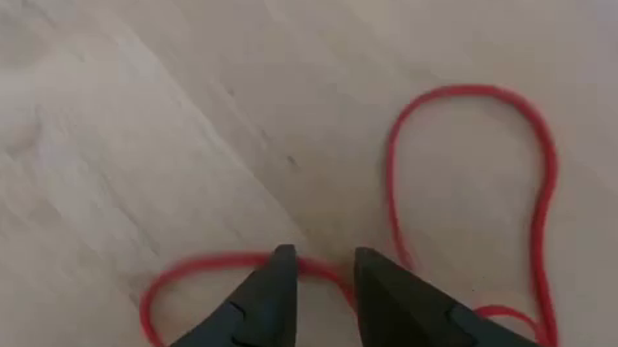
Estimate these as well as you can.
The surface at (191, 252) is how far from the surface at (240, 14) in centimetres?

Approximately 6.5 centimeters.

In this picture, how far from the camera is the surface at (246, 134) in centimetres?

Approximately 11.2 centimeters.

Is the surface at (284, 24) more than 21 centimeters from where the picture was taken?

Nope.

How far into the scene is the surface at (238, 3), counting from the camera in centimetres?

Approximately 11.4 centimeters.

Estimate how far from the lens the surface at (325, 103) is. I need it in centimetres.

Approximately 11.4 centimeters.

